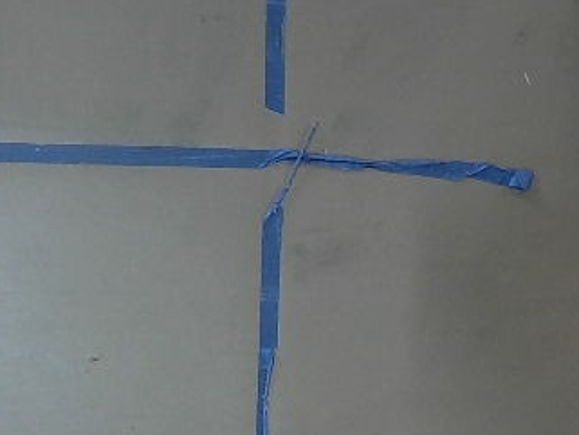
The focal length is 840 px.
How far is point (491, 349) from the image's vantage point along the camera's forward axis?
0.448 m

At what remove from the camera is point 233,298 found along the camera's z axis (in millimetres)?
441

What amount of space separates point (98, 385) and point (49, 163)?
0.119 m

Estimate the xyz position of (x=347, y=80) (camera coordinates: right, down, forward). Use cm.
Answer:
(2.9, -6.9, 43.0)

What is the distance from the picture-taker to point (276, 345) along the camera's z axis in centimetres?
44.4

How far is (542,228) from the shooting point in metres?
0.442

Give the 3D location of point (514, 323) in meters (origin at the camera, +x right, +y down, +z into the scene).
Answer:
(0.122, 0.057, 0.447)

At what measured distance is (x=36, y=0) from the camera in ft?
1.384

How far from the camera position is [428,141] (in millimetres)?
435

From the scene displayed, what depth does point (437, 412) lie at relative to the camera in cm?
45.1

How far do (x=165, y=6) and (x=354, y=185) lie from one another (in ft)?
0.424

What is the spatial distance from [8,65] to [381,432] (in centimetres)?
27.2

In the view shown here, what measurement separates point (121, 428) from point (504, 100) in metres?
0.266

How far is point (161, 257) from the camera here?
17.22 inches

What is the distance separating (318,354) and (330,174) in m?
0.097

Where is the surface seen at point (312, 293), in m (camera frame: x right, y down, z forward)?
(0.012, 0.040, 0.442)

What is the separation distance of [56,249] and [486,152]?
8.97 inches

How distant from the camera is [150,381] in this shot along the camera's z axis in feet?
1.459
